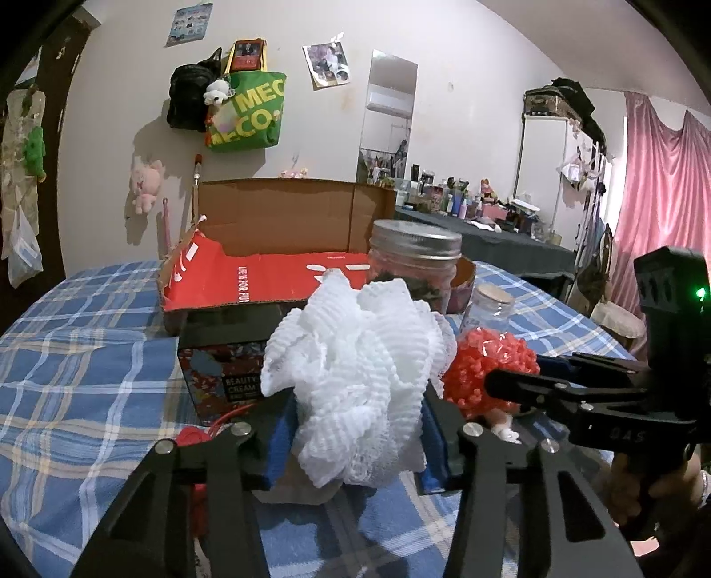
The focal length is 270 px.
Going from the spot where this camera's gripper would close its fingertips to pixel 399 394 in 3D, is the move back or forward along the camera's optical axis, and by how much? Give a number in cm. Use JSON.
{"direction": "back", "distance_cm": 3.6}

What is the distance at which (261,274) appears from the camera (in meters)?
0.382

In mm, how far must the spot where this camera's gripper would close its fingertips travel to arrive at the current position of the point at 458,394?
69

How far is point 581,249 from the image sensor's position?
1.599 m

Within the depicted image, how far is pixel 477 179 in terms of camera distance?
5.251 ft

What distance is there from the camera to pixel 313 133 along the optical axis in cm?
114.8

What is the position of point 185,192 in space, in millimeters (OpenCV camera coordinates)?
(-827, -562, 1041)

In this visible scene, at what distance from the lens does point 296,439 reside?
0.301ft

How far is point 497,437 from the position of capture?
0.069 meters

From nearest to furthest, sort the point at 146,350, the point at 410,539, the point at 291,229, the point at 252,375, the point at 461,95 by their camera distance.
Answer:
the point at 410,539
the point at 252,375
the point at 146,350
the point at 291,229
the point at 461,95

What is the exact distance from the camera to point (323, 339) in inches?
3.93

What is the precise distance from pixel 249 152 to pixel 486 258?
117.8 centimetres

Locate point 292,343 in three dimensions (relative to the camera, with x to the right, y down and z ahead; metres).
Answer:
(-0.025, 0.013, 0.102)

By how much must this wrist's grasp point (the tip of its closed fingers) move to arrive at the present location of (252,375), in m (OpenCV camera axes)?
(-0.060, 0.004, 0.017)

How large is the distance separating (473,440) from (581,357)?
6.89 inches

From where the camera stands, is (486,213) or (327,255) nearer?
(327,255)

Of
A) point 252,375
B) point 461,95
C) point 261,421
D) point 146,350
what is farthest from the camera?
point 461,95

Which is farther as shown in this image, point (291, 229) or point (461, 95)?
point (461, 95)

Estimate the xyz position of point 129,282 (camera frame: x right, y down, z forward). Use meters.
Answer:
(-0.353, -0.040, 0.314)

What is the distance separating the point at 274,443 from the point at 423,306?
8.5cm

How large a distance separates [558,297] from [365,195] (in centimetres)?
164.5

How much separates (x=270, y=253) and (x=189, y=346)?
0.374 metres

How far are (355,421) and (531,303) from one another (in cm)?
46.2

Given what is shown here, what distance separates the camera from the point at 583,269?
1605 mm

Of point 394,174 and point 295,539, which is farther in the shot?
point 394,174

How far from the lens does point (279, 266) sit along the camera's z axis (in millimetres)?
419

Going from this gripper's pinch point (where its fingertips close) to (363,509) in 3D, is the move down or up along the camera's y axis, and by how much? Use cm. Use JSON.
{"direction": "down", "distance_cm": 7.4}
